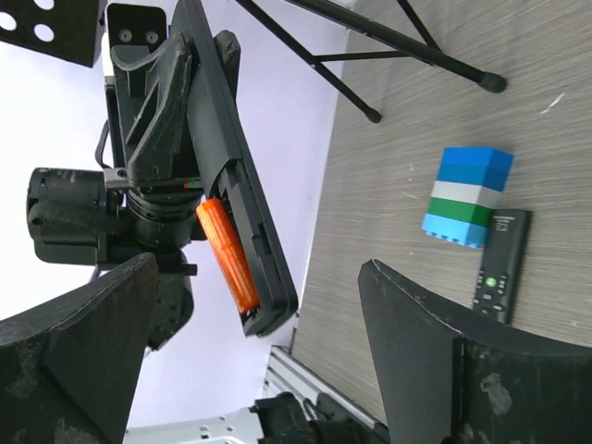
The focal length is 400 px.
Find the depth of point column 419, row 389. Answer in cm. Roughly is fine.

10 centimeters.

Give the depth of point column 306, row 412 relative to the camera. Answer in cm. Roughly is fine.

64 centimeters.

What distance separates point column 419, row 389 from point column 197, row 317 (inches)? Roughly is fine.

28 inches.

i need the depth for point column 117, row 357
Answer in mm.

108 millimeters.

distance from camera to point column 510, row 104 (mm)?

438 millimeters.

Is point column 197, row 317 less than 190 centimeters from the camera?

Yes.

